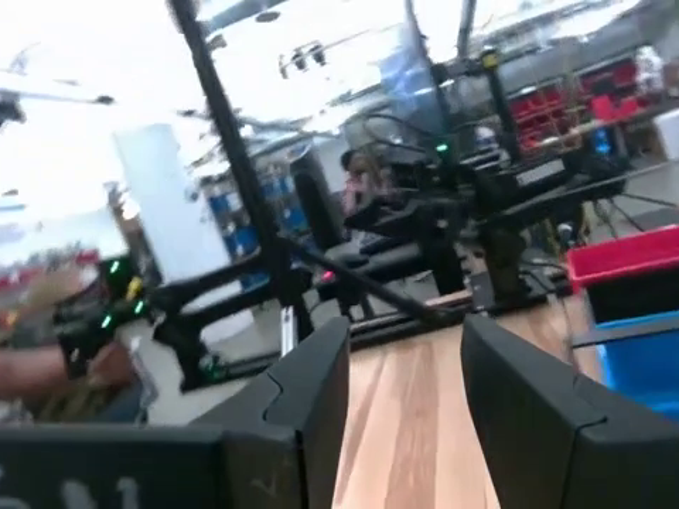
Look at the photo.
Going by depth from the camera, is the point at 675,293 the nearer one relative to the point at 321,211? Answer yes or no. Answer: Yes
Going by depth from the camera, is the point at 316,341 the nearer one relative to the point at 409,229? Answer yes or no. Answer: Yes
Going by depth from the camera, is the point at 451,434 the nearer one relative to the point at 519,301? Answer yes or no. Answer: Yes
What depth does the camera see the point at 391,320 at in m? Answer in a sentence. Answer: Seen from the camera, the point at 391,320 lies at a depth of 0.833 metres.
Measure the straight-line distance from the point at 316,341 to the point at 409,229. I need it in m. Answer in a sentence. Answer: distance from the point at 316,341 to the point at 409,229 is roughly 0.536 metres
